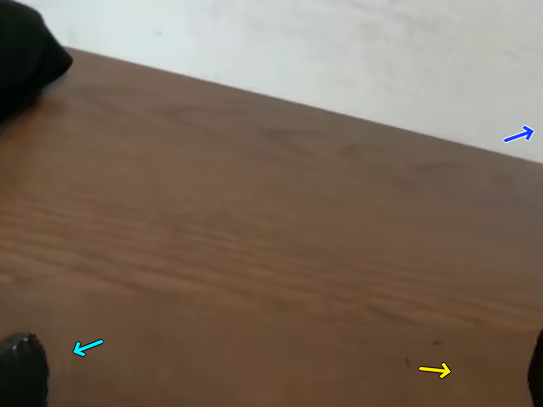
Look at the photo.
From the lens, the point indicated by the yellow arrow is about 35.7 centimeters away.
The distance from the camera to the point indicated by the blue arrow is 76.1 centimeters.
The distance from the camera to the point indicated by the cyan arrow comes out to 27.7 centimeters.
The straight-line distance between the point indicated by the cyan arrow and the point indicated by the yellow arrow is 24.6 centimeters.
